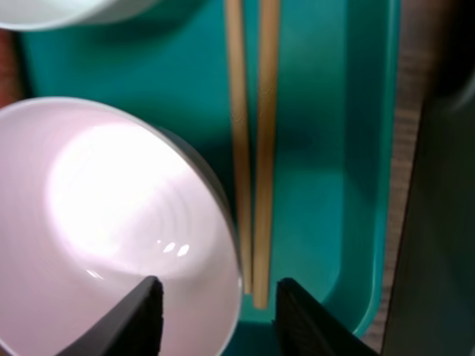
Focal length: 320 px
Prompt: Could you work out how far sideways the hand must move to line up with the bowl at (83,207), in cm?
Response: Left: 6.7 cm.

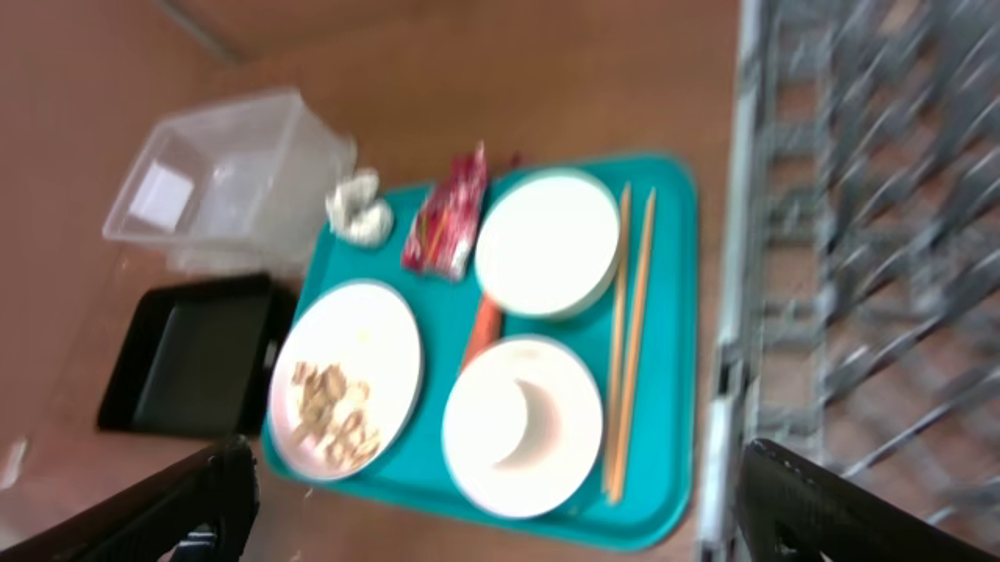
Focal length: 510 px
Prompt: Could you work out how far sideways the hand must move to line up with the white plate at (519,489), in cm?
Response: Right: 1.5 cm.

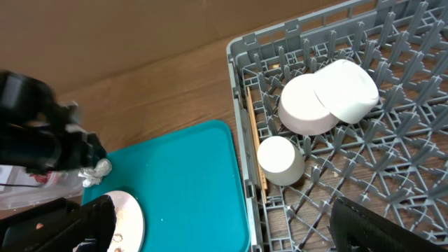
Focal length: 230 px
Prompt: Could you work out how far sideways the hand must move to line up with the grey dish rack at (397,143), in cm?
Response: Right: 30.4 cm.

